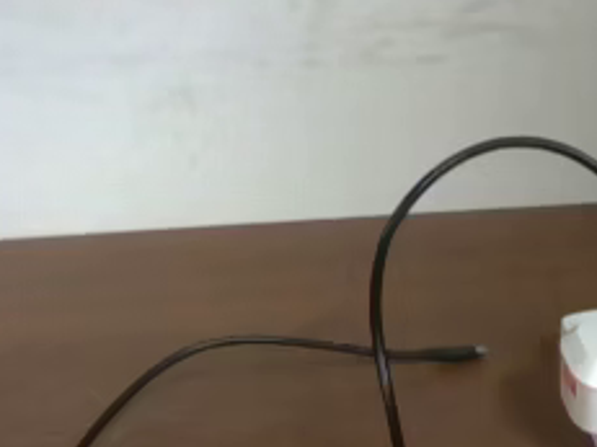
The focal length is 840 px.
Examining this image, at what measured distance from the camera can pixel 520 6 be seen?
56.9cm

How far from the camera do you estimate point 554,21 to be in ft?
1.877

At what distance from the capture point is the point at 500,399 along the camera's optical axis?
40.4cm

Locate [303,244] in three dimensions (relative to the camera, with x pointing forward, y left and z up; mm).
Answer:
(598, -6, -16)

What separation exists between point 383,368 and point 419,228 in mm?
195

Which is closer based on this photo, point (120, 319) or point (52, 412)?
point (52, 412)

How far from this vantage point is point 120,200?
633mm

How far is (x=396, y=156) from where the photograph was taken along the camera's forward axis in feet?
2.011

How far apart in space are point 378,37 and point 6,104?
256 millimetres

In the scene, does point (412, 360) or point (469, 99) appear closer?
point (412, 360)

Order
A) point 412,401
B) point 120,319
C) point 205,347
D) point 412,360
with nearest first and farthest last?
1. point 412,401
2. point 412,360
3. point 205,347
4. point 120,319

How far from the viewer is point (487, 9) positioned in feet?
1.874

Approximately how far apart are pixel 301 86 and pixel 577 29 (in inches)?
7.65

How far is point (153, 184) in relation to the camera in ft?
2.055

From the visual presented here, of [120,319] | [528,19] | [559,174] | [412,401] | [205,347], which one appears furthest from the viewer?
[559,174]

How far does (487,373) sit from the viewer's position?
0.427 meters

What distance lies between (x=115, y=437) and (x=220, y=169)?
25.6cm

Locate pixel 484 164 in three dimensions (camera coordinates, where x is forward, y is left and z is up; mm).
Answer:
(614, -138, 43)

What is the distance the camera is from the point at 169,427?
414 mm

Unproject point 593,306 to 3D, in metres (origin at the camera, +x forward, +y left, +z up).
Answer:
(0.480, -0.176, -0.049)

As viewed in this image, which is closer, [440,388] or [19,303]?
[440,388]

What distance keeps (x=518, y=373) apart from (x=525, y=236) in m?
0.173
